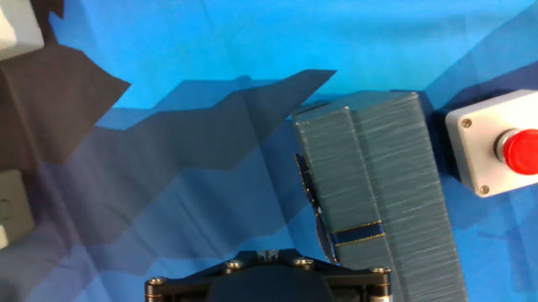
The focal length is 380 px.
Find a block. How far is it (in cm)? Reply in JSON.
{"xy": [18, 225], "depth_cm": 40.9}
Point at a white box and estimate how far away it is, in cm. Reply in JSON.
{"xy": [507, 112], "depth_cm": 29.2}
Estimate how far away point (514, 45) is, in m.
0.34
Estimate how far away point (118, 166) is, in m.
0.41
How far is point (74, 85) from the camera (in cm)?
39.4
